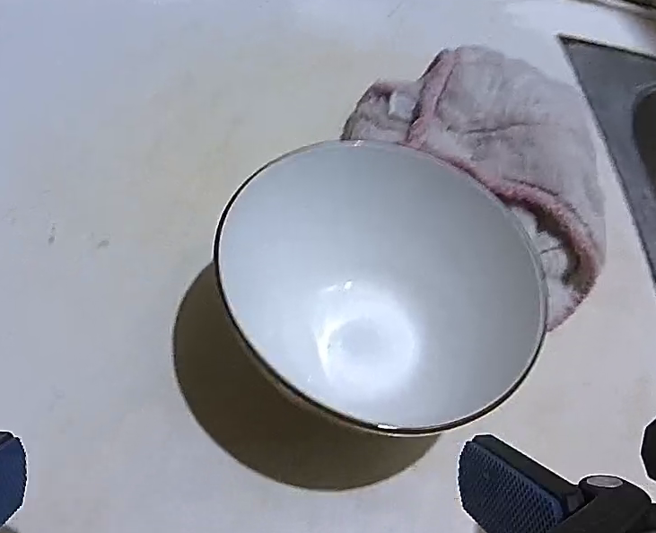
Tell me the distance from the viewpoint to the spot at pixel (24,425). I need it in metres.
0.245

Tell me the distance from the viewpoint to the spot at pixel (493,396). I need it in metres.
0.218

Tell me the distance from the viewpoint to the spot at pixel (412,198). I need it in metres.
0.279

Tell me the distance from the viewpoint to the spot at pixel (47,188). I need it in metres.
0.317

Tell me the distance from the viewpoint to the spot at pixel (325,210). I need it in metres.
0.275

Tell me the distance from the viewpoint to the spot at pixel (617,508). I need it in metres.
0.088

